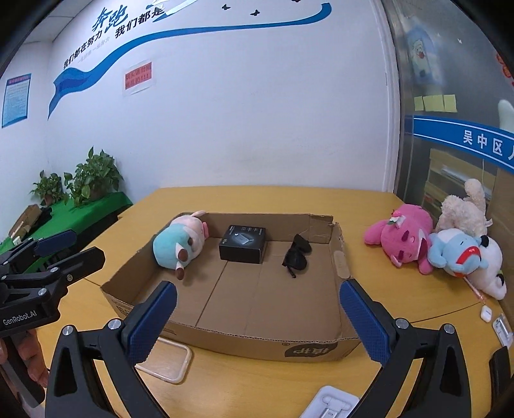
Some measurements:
Which side edge, left or right, could the pig plush reach only after the longer sideways trip? right
Gust hitting the pig plush on its centre-facing side: would it move right or left in the photo? left
